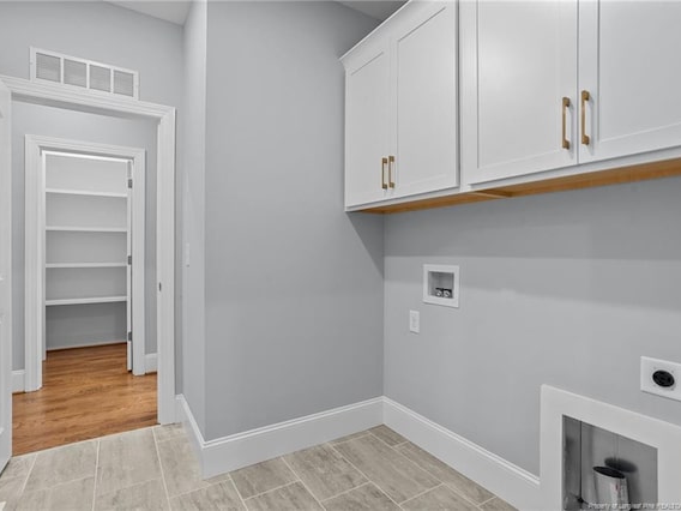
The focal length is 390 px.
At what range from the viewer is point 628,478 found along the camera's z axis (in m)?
1.45

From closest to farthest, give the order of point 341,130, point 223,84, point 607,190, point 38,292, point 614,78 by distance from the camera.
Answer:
point 614,78
point 607,190
point 223,84
point 341,130
point 38,292

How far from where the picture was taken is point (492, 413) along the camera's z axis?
1.87 metres

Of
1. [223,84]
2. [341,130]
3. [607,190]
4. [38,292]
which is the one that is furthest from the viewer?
[38,292]

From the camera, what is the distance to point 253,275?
6.92 feet

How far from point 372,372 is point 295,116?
5.43 ft

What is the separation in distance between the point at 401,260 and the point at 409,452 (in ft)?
3.62

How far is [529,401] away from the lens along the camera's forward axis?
1.72 meters

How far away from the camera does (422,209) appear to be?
7.35ft

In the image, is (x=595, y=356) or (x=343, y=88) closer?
(x=595, y=356)

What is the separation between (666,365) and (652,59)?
955 millimetres

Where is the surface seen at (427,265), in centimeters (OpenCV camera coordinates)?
(49, 6, 222)

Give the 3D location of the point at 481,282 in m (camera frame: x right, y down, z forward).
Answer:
(0.69, 0.13, 1.92)

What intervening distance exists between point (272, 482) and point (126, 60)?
2.68 metres

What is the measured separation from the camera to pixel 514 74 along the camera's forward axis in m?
1.43

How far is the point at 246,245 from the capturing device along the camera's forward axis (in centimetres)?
208

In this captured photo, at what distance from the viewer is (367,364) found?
2511 mm

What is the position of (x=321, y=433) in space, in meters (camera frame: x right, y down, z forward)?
(-0.11, 1.06, 2.31)

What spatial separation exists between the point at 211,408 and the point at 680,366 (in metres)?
1.95

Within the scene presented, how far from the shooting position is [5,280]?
6.60 ft

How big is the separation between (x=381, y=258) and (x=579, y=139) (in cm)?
145

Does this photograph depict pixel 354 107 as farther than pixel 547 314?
Yes
